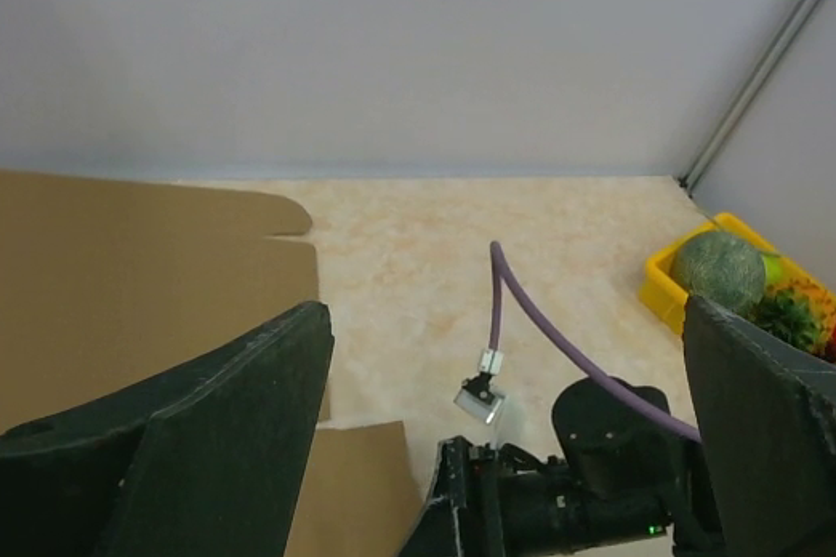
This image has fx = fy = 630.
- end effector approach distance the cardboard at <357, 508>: 78 millimeters
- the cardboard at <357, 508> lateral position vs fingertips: 121 millimeters left
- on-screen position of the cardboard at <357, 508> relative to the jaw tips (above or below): below
